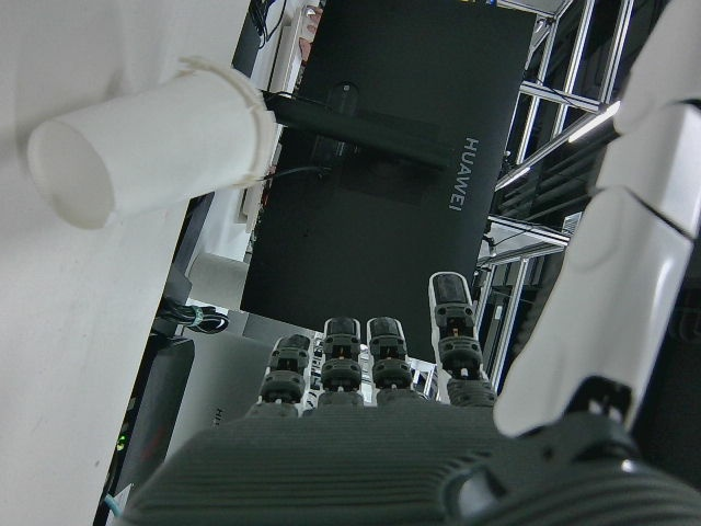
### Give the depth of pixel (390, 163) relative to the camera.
71.2 centimeters.

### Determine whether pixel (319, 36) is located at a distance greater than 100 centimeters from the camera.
No.

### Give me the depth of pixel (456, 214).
69.3 centimeters.

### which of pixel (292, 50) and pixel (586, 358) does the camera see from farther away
Pixel (292, 50).

